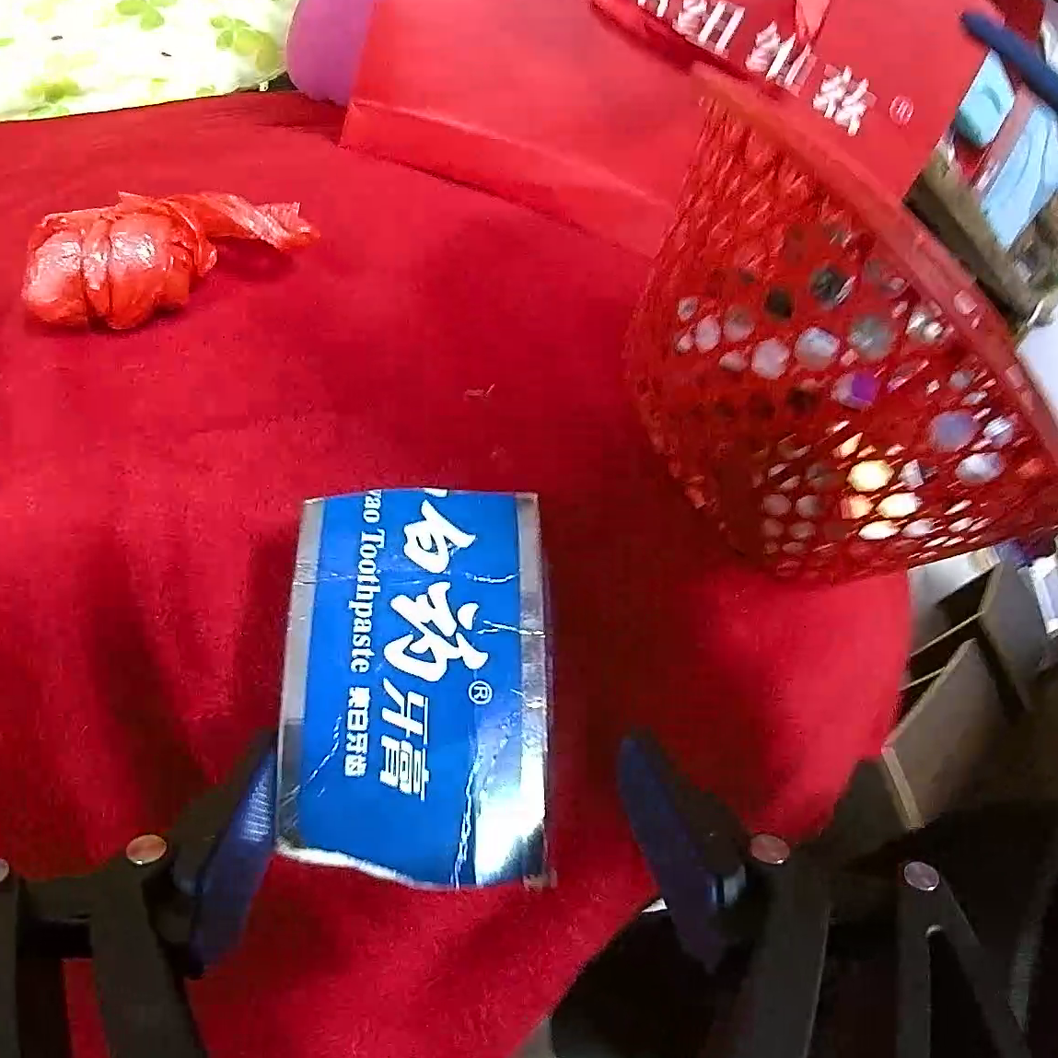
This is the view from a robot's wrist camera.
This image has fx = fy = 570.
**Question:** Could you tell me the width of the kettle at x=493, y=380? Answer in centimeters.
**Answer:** Not in frame.

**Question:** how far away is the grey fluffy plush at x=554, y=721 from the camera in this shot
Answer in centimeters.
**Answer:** Not found.

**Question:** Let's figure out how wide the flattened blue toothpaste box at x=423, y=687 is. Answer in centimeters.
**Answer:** 5.5

